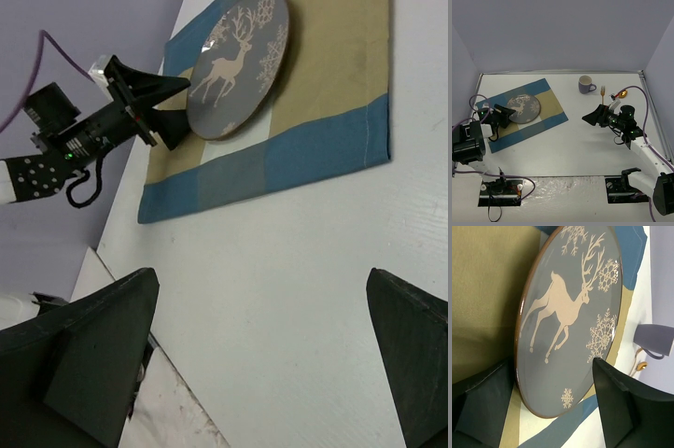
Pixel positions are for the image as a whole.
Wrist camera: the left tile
How distant is the plate @ 240,65 from the gripper fingertips? Roughly is fine. Reply in plain English.
Answer: Distance is 43 cm.
